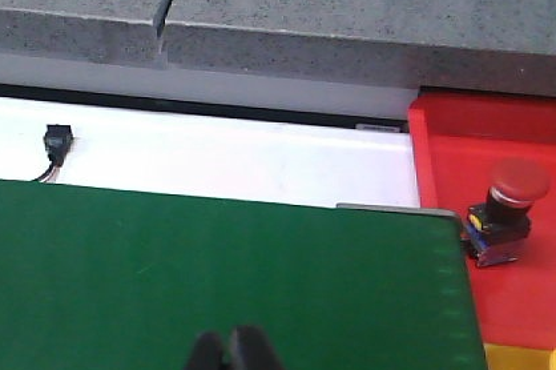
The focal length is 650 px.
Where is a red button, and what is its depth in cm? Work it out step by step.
Location: (520, 179)
Endpoints: (492, 179), (550, 179)
Span in pixels = 550 - 492 = 58 px
Physical span: about 3.6 cm
Depth = focal length * physical span / span in pixels = 650 * 3.6 / 58 = 40.3 cm
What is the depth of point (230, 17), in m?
0.534
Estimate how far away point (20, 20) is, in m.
0.538
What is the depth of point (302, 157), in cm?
55.9
